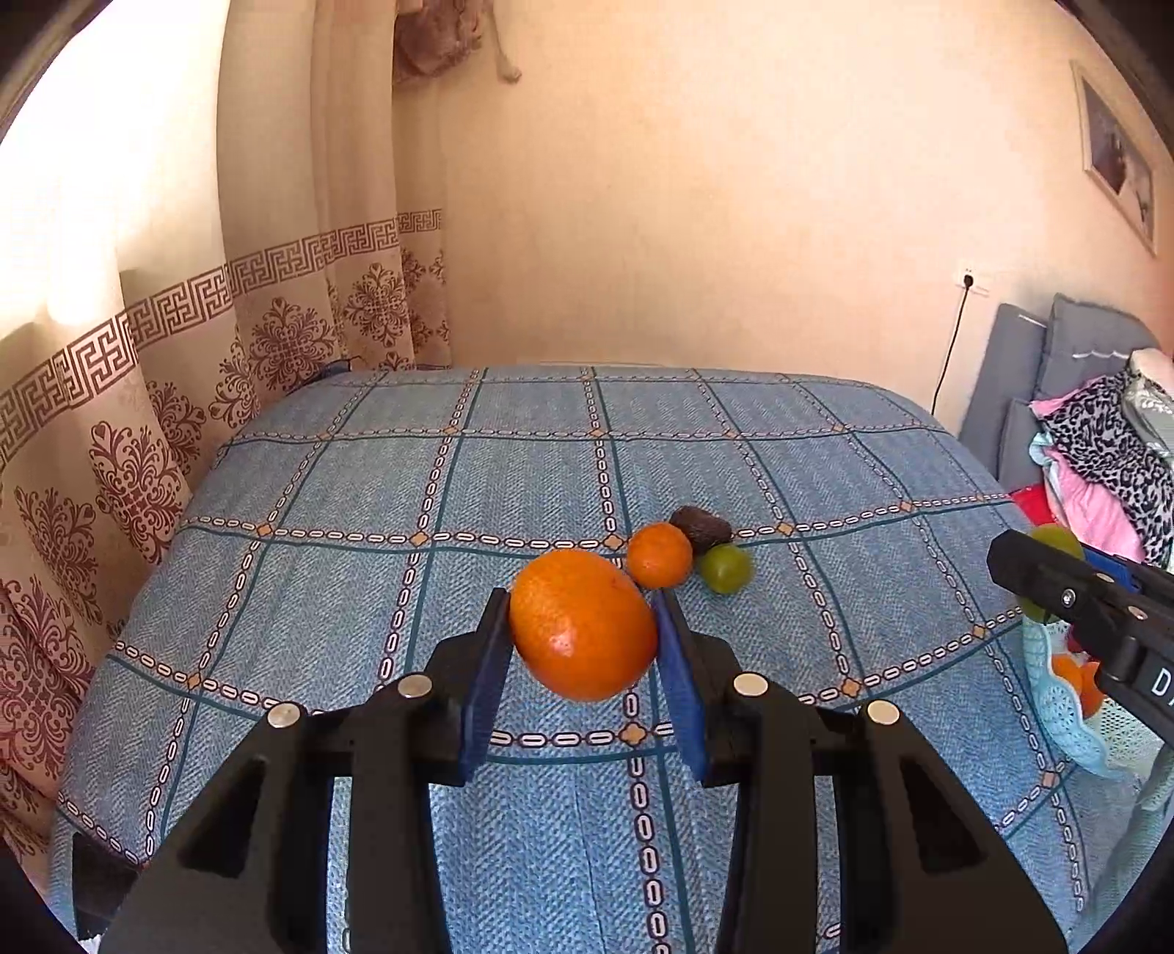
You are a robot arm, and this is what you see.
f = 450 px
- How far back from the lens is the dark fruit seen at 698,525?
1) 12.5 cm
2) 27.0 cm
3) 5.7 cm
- 2)
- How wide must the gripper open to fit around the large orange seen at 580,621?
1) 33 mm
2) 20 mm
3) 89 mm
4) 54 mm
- 1)
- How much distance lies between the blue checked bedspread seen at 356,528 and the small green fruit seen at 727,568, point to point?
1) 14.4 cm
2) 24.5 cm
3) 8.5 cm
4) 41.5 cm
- 2)
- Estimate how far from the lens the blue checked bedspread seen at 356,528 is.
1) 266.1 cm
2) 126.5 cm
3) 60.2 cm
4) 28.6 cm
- 4)
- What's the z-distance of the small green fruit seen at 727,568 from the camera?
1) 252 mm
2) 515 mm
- 1)
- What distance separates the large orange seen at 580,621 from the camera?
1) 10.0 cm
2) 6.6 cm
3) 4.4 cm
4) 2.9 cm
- 1)
